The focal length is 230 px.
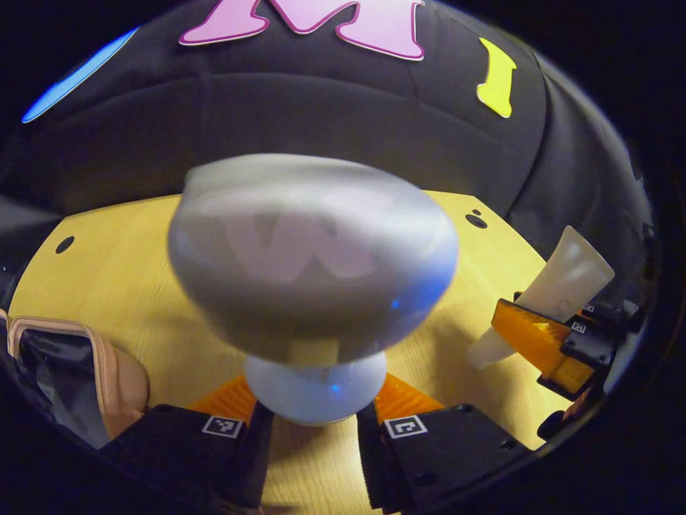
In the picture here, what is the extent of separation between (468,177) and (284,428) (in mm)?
631

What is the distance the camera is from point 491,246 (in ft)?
1.25

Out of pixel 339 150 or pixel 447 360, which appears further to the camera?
pixel 339 150

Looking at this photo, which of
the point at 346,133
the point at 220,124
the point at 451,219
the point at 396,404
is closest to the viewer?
the point at 396,404

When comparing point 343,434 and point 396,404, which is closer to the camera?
point 396,404

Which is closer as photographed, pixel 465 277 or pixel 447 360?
pixel 447 360

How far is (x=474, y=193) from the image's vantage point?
536 mm

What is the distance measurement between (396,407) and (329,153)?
0.40m

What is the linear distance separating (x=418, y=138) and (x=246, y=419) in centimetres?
48.4

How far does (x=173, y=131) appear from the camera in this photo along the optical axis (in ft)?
0.74

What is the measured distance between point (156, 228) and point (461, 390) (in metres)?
0.48

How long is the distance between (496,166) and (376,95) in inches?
15.72

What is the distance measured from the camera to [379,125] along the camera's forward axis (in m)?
0.33

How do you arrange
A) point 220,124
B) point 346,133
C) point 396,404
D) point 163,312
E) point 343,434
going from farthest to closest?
point 346,133, point 220,124, point 163,312, point 343,434, point 396,404

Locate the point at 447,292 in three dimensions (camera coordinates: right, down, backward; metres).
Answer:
(0.137, 0.051, -0.272)

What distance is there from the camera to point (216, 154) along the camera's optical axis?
0.30m

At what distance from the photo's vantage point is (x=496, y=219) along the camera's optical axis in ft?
1.59

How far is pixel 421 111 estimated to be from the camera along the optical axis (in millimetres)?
312

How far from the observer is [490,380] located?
0.18 metres

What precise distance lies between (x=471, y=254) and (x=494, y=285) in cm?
7.2

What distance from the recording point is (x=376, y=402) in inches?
3.48

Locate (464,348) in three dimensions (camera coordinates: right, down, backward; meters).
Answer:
(0.141, 0.114, -0.213)

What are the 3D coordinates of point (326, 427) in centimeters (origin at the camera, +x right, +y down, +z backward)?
(-0.8, 15.8, -13.9)
